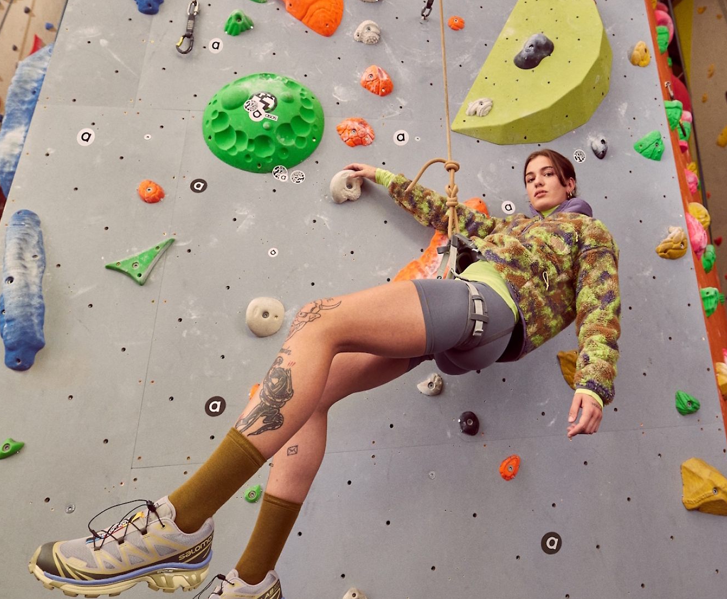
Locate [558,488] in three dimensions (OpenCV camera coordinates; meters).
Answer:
(0.76, 0.74, 2.17)

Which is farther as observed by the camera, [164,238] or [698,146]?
[698,146]

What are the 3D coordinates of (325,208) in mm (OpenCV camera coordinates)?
(-160, -381, 2343)

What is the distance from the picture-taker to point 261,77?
240 cm

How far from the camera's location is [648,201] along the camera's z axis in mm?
2722

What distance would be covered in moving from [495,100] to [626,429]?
1.61 m

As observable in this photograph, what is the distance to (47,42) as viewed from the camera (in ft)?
9.66

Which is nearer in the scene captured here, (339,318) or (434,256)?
(339,318)

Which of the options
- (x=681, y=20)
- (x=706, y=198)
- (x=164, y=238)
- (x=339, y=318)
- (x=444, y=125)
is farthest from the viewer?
(x=681, y=20)

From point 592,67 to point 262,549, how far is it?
2.60 m

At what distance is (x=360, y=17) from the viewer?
8.93 feet

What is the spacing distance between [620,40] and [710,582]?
2.69m

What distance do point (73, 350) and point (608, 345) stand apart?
1.77 m

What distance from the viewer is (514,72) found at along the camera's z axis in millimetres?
2753

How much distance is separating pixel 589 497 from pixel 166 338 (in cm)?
174

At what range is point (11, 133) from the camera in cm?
245

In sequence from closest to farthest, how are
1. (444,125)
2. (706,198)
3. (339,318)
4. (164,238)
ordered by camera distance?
(339,318), (164,238), (444,125), (706,198)

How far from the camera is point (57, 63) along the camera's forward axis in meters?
2.38

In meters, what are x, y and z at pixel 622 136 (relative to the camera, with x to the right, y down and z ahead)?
(1.32, -0.83, 2.83)

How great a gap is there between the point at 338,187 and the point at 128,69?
107cm

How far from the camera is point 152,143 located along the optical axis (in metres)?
2.31

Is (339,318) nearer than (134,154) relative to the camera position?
Yes

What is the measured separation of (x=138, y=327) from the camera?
6.70ft
